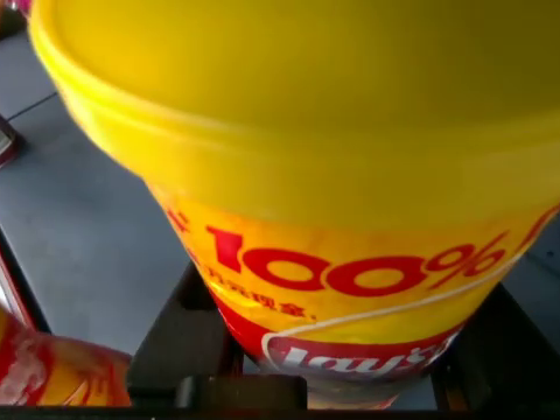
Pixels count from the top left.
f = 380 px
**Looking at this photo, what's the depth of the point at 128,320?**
281 mm

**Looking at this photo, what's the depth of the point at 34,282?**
313 mm

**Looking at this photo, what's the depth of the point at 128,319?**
282 mm

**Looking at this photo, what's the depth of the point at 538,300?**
241 mm

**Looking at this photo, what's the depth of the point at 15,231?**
349 mm

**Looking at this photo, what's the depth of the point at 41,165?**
395 mm

